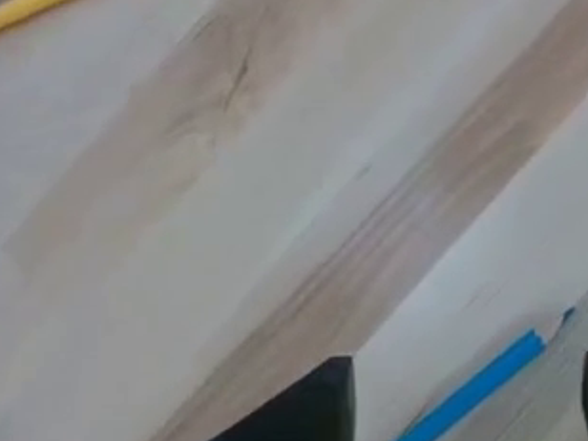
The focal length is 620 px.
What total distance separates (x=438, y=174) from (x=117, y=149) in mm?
121

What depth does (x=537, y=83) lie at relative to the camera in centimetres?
20.9

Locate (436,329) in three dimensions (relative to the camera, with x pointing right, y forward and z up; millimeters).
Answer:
(48, 202, -36)

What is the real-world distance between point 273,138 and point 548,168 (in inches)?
3.88

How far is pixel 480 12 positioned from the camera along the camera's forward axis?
221 mm

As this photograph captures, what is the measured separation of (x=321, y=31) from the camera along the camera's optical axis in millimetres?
237

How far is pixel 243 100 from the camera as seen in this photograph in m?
0.240

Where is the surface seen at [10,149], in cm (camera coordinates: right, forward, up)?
(-10.6, 26.4, 2.6)

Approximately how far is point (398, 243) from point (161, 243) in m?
0.087

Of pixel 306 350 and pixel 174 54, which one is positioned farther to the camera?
pixel 174 54

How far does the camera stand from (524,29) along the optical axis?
215 millimetres

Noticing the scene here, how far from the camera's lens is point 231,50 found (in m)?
0.246

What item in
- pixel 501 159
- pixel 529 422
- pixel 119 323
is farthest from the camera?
pixel 119 323

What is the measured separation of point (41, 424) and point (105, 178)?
9.2 cm

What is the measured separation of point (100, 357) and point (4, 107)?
10.7cm

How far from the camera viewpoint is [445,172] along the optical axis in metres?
0.212

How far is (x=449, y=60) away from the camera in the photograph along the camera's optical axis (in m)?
0.220

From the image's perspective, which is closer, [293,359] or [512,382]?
[512,382]

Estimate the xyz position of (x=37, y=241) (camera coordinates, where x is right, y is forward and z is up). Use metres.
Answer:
(-0.094, 0.252, -0.009)

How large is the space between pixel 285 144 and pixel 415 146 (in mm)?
47

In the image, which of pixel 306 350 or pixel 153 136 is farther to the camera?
pixel 153 136

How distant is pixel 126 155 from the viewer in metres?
0.249

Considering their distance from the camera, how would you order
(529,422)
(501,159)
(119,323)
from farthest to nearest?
(119,323) > (501,159) > (529,422)
